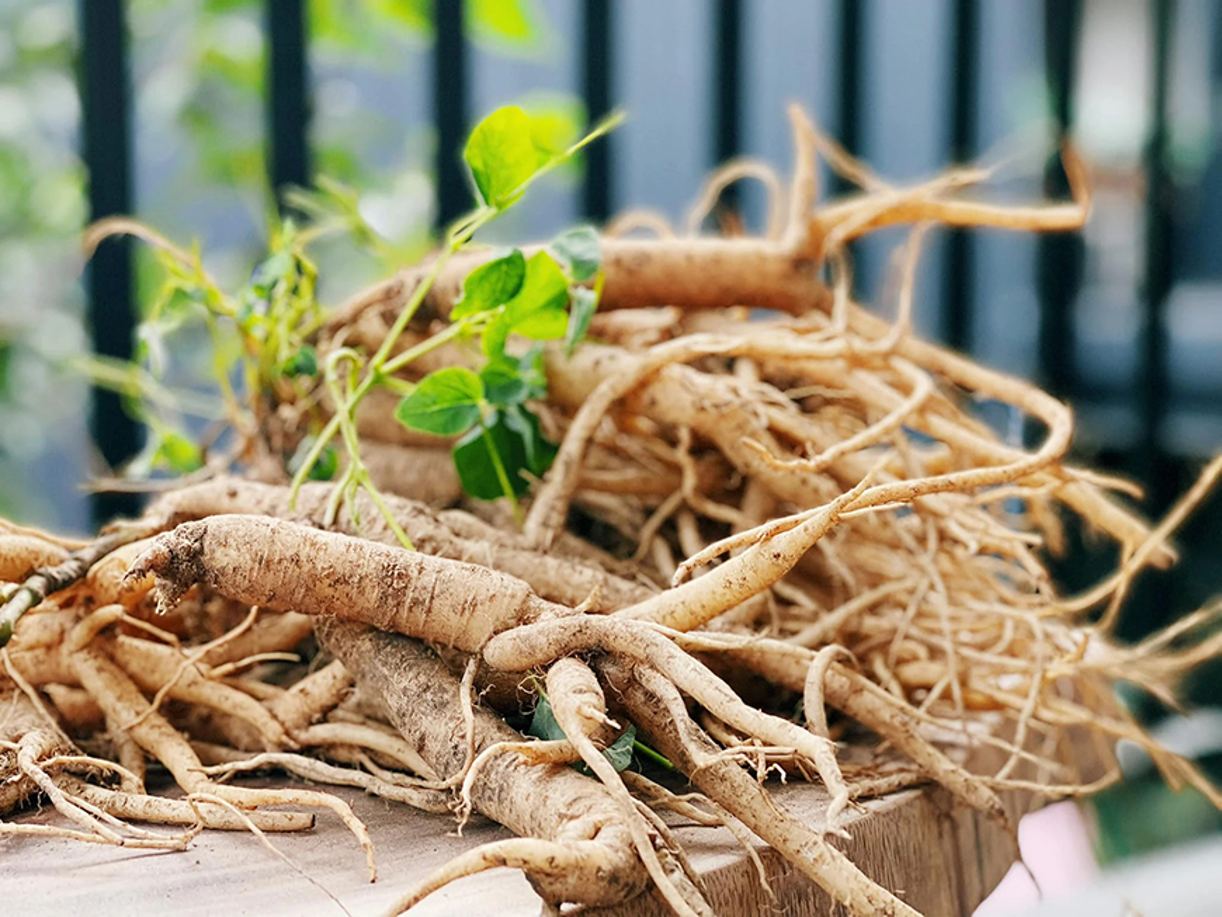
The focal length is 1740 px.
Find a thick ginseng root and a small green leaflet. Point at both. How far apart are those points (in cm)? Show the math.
Thick ginseng root: pixel (419, 528), depth ≈ 44.4 cm
Small green leaflet: pixel (556, 733), depth ≈ 39.4 cm
Gap across the image ≈ 5.7 cm
Depth gap = 44.4 - 39.4 = 5.0 cm
Distance = √(gap across the image² + depth gap²) = √(5.7² + 5.0²) = 7.6 cm
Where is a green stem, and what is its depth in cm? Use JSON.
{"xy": [389, 344], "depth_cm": 45.7}
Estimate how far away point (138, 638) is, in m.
0.47
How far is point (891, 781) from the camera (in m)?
0.42
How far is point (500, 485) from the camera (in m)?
0.48
